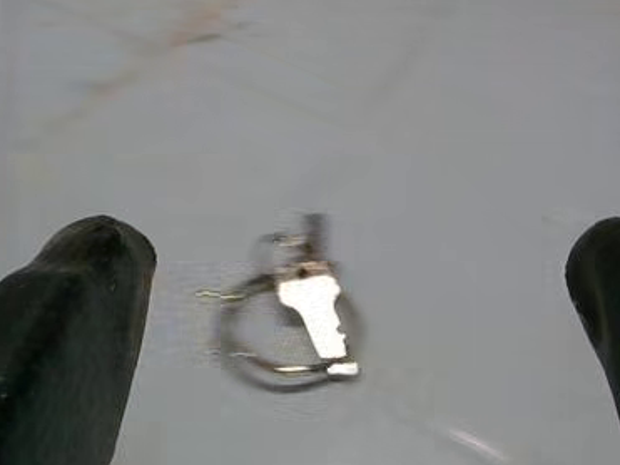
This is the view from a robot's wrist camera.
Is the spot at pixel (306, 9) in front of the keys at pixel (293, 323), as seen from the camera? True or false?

False.

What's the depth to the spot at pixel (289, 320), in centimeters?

20.4 centimeters.

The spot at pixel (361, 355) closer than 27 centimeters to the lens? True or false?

True.

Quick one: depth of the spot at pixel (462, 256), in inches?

9.1 inches.

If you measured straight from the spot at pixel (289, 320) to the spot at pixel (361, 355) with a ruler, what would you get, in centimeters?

2.4 centimeters.

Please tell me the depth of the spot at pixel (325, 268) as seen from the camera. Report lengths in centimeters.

21.8 centimeters.

